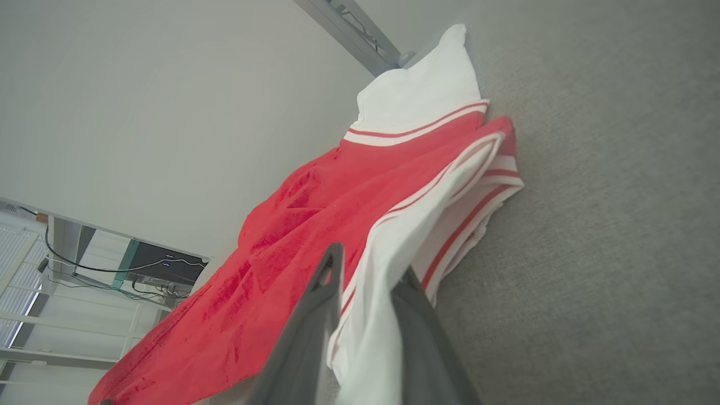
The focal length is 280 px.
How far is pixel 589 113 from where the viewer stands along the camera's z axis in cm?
13.3

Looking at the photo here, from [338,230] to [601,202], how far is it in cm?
14.1

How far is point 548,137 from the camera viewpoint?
0.468ft

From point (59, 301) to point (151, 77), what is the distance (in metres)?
2.10

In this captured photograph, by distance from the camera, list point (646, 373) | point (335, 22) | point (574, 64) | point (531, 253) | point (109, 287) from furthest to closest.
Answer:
point (109, 287) → point (335, 22) → point (574, 64) → point (531, 253) → point (646, 373)

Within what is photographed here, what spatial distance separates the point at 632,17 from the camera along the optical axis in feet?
0.45

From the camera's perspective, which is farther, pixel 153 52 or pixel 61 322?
pixel 61 322

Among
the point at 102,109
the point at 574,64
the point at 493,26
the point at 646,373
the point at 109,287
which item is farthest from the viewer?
the point at 109,287

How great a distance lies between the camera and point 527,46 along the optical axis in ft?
0.60

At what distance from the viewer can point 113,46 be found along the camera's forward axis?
1.608ft

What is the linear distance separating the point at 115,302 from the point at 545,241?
2.58 meters

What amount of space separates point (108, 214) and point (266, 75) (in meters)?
0.71

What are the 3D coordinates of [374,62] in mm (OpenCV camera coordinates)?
(33, -281, 557)

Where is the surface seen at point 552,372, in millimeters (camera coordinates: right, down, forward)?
(74, 65, 102)

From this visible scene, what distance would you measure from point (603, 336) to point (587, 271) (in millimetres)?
24

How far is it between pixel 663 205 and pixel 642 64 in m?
0.07

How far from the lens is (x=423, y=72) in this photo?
0.23 meters

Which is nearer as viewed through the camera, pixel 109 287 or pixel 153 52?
pixel 153 52

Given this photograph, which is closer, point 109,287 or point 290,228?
point 290,228

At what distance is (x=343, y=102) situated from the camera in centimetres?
62.0

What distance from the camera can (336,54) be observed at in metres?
0.54

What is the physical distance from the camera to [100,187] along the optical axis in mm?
746

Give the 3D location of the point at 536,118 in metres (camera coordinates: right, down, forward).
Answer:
(0.100, -0.046, 0.153)
